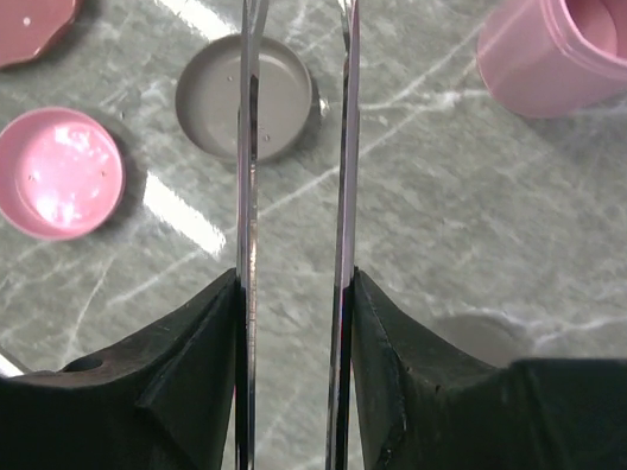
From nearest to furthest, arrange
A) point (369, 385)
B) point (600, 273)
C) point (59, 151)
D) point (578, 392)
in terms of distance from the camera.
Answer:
point (578, 392)
point (369, 385)
point (600, 273)
point (59, 151)

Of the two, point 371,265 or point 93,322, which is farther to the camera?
point 93,322

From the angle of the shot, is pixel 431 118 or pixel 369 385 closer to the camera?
pixel 369 385

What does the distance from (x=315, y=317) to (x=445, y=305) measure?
0.11 meters

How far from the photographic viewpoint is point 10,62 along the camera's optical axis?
1.292 ft

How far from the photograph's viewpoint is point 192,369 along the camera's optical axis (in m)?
0.09

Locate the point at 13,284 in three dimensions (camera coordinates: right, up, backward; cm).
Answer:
(-28.6, -4.7, -44.2)

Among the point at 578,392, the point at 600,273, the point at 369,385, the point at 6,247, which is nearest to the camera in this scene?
the point at 578,392

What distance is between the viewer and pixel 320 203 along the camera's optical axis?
402 mm

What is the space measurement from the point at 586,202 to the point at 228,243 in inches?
11.87

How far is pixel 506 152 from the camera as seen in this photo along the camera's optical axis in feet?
1.25

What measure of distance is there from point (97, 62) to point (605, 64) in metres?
0.39

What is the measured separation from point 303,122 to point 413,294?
172 millimetres

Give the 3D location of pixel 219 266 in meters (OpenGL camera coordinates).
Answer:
(-0.084, -0.028, -0.418)

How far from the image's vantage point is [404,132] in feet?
1.27

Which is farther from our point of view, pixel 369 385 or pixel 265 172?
pixel 265 172

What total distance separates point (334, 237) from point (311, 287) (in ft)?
0.16

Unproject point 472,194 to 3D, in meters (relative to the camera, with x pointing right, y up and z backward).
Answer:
(0.131, 0.034, -0.387)

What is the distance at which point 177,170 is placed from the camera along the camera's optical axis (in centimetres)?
41.2

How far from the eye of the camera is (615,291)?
383 mm

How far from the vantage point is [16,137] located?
1.296 feet

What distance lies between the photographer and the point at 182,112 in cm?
39.3

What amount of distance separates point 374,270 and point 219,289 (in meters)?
0.29
